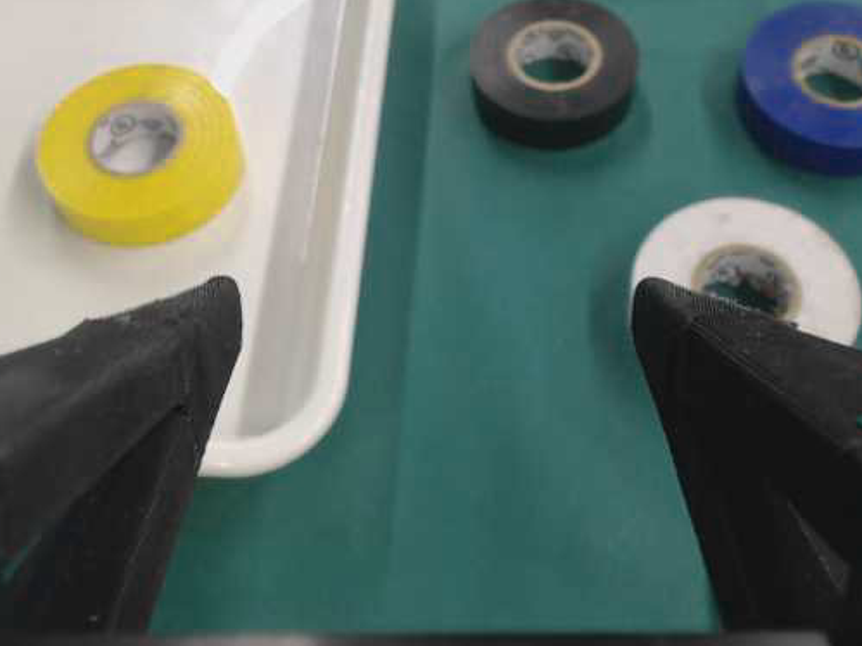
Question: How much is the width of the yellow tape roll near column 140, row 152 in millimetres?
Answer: approximately 72 millimeters

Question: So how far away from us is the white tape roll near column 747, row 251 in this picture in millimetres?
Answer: approximately 386 millimeters

